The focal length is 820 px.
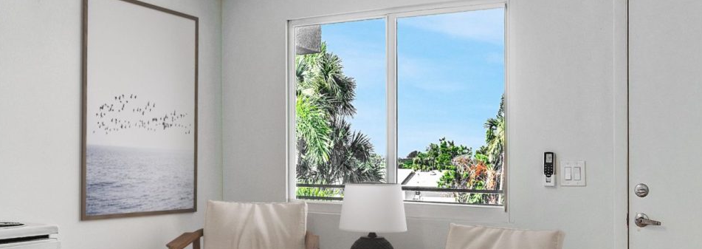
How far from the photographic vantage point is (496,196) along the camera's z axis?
4211 millimetres

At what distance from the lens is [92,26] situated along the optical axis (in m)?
3.91

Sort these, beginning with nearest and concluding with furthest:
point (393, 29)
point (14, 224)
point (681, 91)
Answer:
point (14, 224), point (681, 91), point (393, 29)

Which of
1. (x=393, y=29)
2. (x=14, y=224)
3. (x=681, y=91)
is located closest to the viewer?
(x=14, y=224)

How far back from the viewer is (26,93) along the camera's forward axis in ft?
11.6

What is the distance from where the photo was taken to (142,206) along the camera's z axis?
4218mm

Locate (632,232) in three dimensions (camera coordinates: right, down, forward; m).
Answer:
(1.22, 0.47, 3.87)

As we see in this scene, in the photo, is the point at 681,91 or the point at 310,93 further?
the point at 310,93

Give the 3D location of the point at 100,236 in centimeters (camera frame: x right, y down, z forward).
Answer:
(-123, 55, 395)

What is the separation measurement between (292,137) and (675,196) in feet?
6.42

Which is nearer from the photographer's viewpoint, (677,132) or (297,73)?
(677,132)

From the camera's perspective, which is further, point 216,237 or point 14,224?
point 216,237

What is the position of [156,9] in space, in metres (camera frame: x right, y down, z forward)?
(-1.05, -0.62, 4.34)

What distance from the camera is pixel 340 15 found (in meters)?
4.62

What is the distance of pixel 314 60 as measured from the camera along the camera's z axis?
4.72m

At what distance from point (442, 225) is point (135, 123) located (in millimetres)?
1645

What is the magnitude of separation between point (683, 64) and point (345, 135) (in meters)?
1.71

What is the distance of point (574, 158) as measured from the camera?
3.98 meters

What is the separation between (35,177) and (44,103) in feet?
1.13

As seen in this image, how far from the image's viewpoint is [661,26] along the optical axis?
12.6ft

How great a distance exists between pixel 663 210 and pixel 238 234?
1.93 metres

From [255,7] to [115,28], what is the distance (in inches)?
40.4

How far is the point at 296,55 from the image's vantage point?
4757mm
